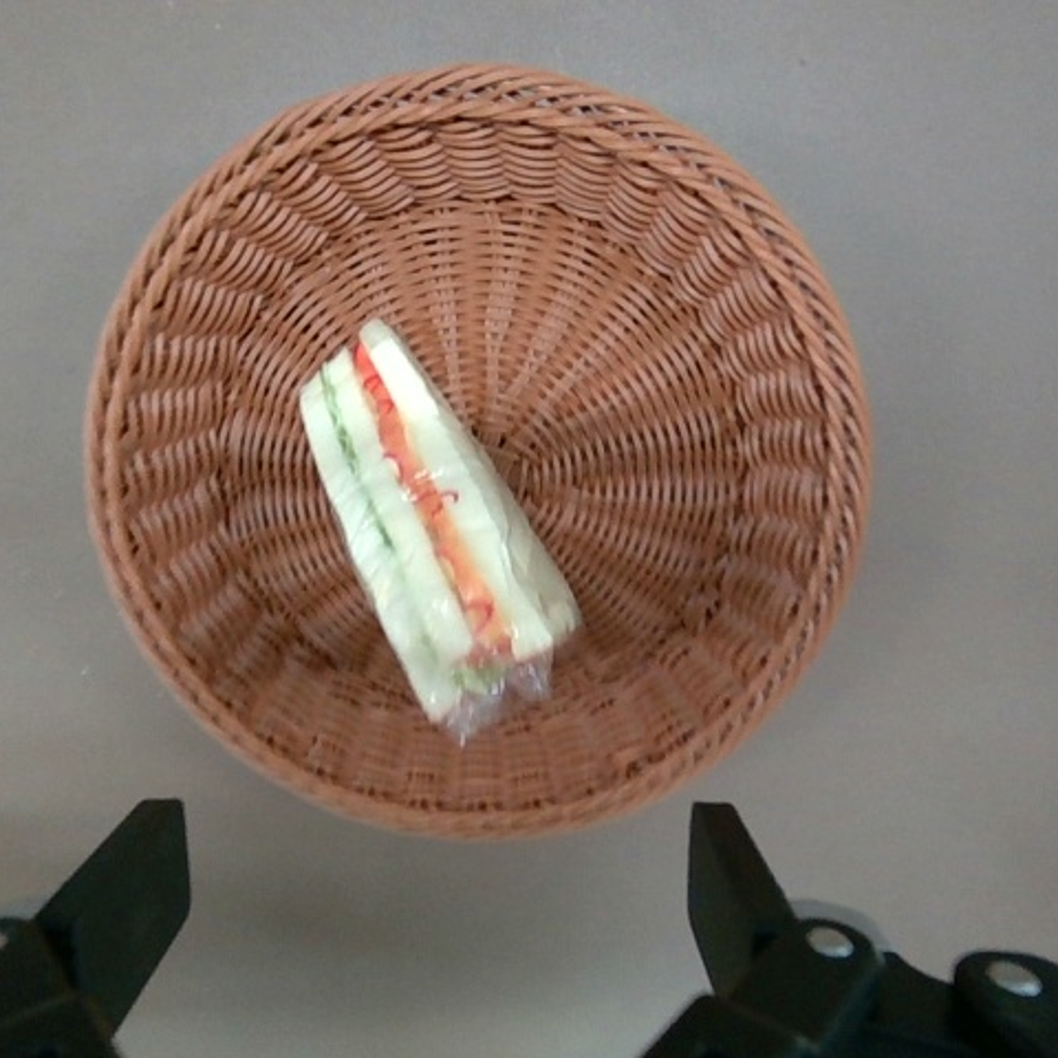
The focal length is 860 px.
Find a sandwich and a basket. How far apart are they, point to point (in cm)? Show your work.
Sandwich: at (437, 530), depth ≈ 27.8 cm
Basket: at (724, 441), depth ≈ 35.5 cm
Offset in the image plane ≈ 11.8 cm
Depth offset = 35.5 - 27.8 = 7.7 cm
Distance = √(offset in the image plane² + depth offset²) = √(11.8² + 7.7²) = 14.1 cm
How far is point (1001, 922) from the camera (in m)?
0.435
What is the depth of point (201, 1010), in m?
0.455
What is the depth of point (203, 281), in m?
0.312
